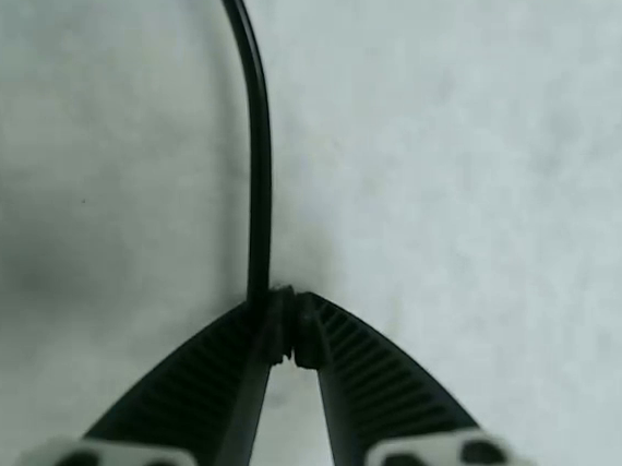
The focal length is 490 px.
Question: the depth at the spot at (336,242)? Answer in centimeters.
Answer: 12.0 centimeters from the camera.

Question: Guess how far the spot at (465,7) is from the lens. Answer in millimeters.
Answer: The camera is 103 millimeters from the spot at (465,7).

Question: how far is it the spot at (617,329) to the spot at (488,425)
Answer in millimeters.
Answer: Around 42 millimeters.

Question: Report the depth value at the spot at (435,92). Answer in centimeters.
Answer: Roughly 10.8 centimeters.

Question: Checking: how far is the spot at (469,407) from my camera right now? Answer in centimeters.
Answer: Somewhere near 13.6 centimeters.

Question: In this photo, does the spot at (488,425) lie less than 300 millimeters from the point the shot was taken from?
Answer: Yes.

